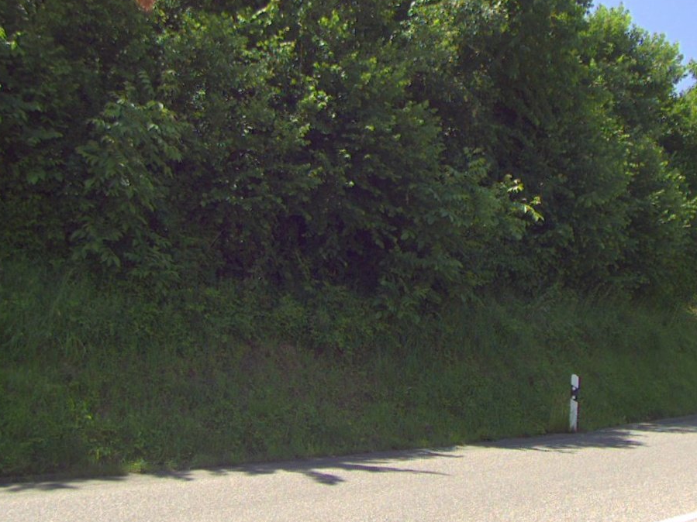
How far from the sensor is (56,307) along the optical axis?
32.1 ft

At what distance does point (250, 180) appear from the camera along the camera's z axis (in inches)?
502

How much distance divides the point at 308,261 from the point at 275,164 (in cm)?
240

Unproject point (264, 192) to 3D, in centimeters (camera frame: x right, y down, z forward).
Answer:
(-140, -109, 1272)

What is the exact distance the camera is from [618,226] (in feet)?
79.7

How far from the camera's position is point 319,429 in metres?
11.1

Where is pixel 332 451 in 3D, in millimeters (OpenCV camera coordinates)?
(-225, 2459, 10135)

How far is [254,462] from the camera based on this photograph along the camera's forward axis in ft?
29.0

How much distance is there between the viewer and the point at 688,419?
16202mm

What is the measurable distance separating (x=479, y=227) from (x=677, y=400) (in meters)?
7.97

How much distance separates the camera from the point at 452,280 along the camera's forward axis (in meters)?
15.9

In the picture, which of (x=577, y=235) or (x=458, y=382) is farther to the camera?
(x=577, y=235)

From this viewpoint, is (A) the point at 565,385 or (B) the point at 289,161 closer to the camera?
(B) the point at 289,161

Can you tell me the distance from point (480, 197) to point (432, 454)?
6.40 m

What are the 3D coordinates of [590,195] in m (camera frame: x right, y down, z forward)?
(6.08, -1.55, 20.38)

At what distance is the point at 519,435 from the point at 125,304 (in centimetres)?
664

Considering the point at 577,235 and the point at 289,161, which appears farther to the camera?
the point at 577,235

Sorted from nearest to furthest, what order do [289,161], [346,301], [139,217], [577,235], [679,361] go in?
[139,217] < [289,161] < [346,301] < [577,235] < [679,361]

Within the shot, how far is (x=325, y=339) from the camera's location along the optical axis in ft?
43.4

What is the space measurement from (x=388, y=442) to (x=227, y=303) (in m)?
3.42

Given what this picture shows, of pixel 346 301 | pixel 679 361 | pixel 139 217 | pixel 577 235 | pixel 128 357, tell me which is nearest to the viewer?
pixel 128 357

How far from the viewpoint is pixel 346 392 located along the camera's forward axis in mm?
12632

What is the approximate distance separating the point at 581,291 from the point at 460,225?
21.7 feet
